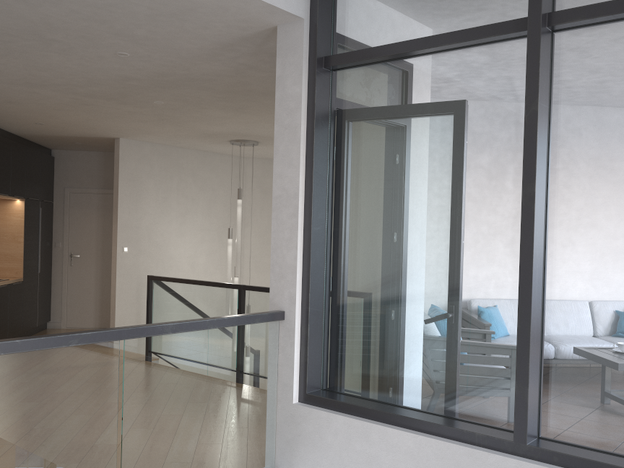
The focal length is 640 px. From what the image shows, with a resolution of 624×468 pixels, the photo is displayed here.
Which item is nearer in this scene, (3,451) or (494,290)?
(3,451)

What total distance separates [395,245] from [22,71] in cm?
332

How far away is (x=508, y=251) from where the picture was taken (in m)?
2.91

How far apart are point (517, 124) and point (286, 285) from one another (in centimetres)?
148

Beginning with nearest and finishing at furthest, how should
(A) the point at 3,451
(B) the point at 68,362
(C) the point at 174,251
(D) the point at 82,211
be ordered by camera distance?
(A) the point at 3,451 < (B) the point at 68,362 < (C) the point at 174,251 < (D) the point at 82,211

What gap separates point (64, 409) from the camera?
8.47 ft

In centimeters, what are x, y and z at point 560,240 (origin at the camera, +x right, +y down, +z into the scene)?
(107, 3, 276)

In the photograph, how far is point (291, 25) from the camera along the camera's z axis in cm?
356

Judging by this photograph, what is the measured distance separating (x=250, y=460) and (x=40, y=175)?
276 inches

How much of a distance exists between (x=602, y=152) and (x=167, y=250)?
23.0 ft

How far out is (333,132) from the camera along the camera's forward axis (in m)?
3.57

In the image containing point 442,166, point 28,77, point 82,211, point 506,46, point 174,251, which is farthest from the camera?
point 82,211

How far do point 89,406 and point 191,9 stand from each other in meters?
2.07

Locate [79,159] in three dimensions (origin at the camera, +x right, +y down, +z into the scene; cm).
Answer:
(-352, -112, 976)

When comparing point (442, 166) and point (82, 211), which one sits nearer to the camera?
point (442, 166)

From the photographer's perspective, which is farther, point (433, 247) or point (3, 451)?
point (433, 247)

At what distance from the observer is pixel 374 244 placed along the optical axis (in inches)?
133

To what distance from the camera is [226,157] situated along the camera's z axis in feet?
31.7

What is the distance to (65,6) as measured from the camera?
345 cm

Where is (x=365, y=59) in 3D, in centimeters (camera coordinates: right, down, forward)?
(28, -91, 336)

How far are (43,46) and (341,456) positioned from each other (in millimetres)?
3175

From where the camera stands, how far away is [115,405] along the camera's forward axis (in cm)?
276

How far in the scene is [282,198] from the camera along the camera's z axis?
141 inches
